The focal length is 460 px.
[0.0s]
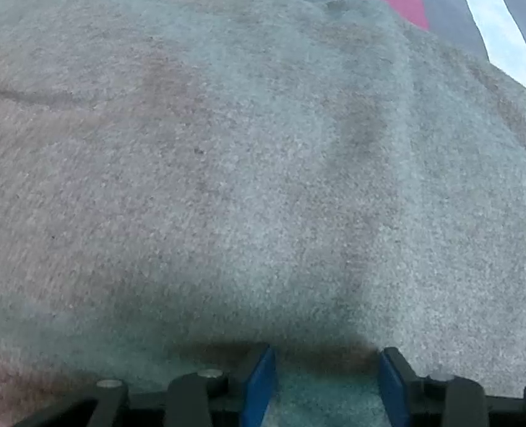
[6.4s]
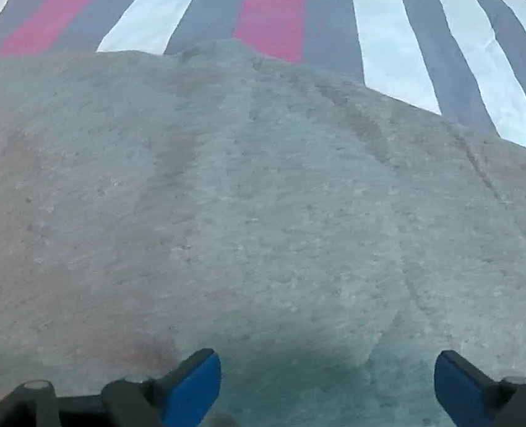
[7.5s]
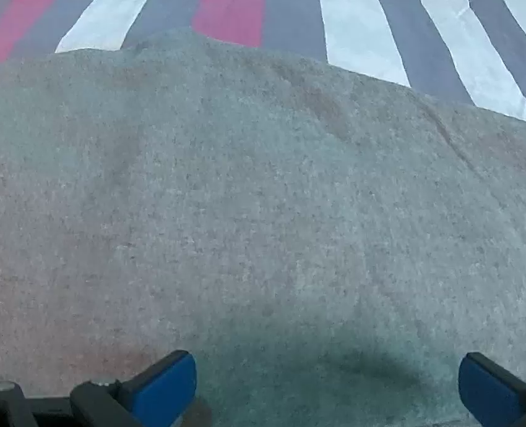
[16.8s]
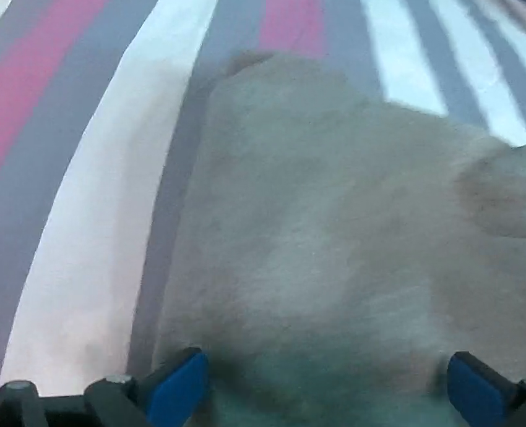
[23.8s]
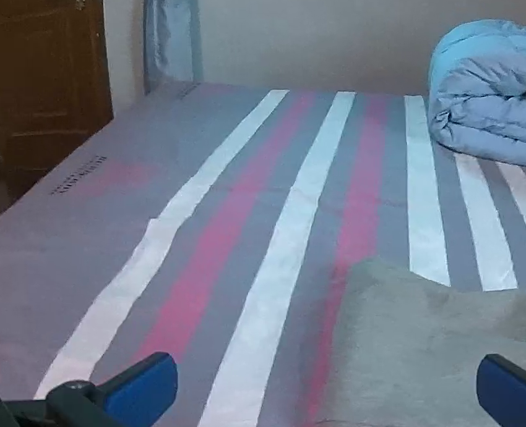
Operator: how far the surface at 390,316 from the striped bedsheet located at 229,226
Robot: 291 mm
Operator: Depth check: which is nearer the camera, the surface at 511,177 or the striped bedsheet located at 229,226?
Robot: the striped bedsheet located at 229,226
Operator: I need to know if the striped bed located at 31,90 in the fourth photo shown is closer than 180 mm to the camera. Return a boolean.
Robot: false
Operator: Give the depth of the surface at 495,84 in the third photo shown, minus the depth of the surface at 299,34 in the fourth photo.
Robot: -73 mm
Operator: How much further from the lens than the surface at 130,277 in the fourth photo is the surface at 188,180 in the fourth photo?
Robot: 38 mm
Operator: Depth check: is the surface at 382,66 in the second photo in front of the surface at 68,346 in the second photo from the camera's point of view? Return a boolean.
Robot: false
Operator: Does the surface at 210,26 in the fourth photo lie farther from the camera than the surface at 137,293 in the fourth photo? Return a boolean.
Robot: true
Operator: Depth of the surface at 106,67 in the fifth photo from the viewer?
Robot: 1936 mm
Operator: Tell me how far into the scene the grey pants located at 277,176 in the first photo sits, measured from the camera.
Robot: 178 mm
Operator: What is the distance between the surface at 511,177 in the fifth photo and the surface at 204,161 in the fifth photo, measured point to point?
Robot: 612 mm
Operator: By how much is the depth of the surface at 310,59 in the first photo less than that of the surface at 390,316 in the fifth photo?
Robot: 261 mm
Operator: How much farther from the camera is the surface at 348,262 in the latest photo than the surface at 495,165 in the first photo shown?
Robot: 385 mm
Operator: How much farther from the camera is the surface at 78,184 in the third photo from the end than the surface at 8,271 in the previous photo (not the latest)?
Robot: 27 mm
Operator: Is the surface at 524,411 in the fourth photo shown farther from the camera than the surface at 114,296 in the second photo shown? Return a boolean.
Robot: false
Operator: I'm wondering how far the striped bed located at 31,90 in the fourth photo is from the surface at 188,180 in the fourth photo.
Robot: 132 mm
